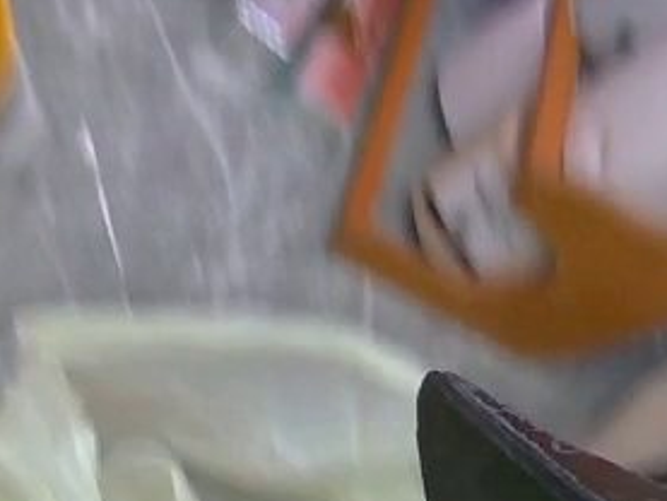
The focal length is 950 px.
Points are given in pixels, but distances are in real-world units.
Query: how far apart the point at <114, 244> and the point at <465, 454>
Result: approx 46.0 cm
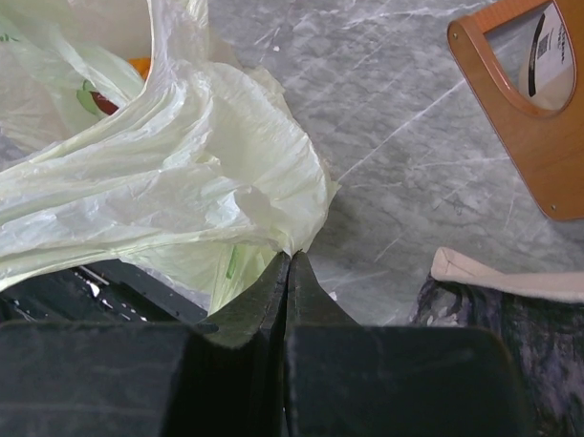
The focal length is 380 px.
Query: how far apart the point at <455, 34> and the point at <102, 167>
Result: approx 30.0 cm
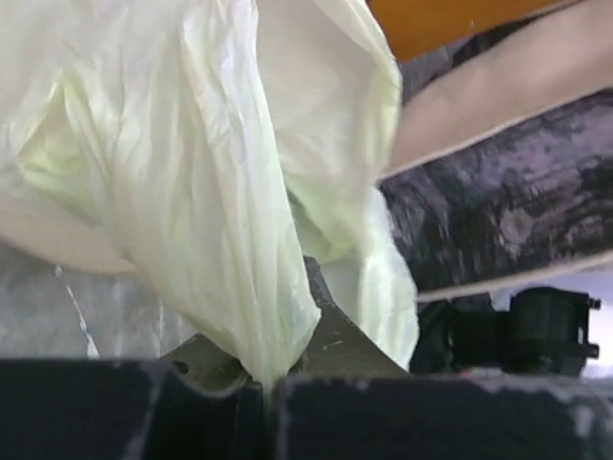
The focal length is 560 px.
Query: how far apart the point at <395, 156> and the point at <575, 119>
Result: approx 14.1 cm
